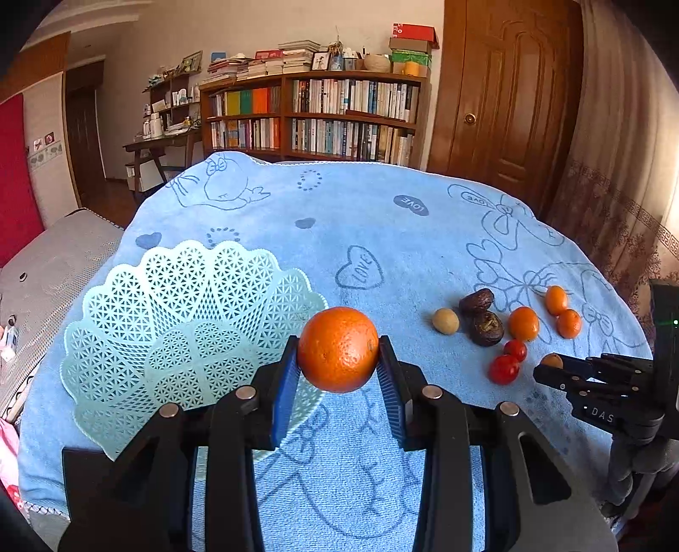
Query: I'm wondering how far the spot at 234,367 is from the spot at 312,310. Report lengths in inches. A rough figure will do. Use a full sentence.
Result: A string stretched from the spot at 312,310 to the spot at 234,367 would measure 3 inches.
Query: I'm wondering how far the spot at 286,465 is from the spot at 389,198. Report lengths in inches. A rough figure will do. Use a full sentence.
Result: A string stretched from the spot at 389,198 to the spot at 286,465 would measure 18 inches.
Query: I'm wondering how far the spot at 305,76 is from the spot at 326,142. Report lengths in inches. A rough figure will do. Use a full sentence.
Result: A string stretched from the spot at 326,142 to the spot at 305,76 would measure 18 inches.
Query: Determine whether the spot at 305,76 is located at a distance greater than 19 inches from the camera. Answer yes or no.
Result: Yes
Query: Guess how far the spot at 389,198 is from the lens. Report lengths in inches. A rough figure will do. Use a full sentence.
Result: The depth of the spot at 389,198 is 19 inches.
Query: depth from camera for the spot at 286,465
Report lengths in inches. A rough figure will do. Use a full sentence.
Result: By my estimate, the spot at 286,465 is 6 inches from the camera.
Query: Distance from camera: which is greater, the spot at 326,142 or the spot at 234,367? Use a full sentence.
Result: Of the pair the spot at 326,142 and the spot at 234,367, the one farther out is the spot at 326,142.
Query: Of the spot at 194,182 and the spot at 312,310, which has the smaller depth? Use a full sentence.
Result: For the spot at 194,182 versus the spot at 312,310, closer to the camera is the spot at 312,310.
